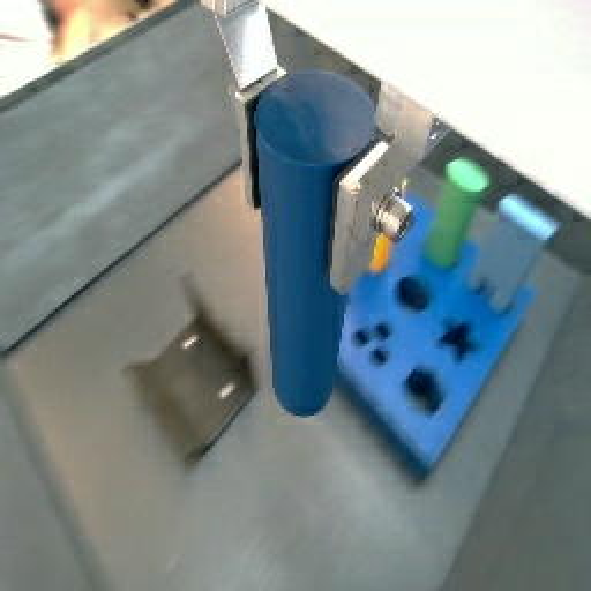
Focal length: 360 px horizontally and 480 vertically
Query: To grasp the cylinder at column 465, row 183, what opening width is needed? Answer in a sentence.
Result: Width-wise, the cylinder at column 465, row 183 comes in at 4.0 centimetres.
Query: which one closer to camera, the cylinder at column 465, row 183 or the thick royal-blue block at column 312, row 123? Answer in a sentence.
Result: Depth-wise, of the cylinder at column 465, row 183 and the thick royal-blue block at column 312, row 123, the nearer is the thick royal-blue block.
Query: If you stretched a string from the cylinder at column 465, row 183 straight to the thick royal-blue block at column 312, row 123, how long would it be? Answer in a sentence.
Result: The straight-line distance between the cylinder at column 465, row 183 and the thick royal-blue block at column 312, row 123 is 32.9 centimetres.
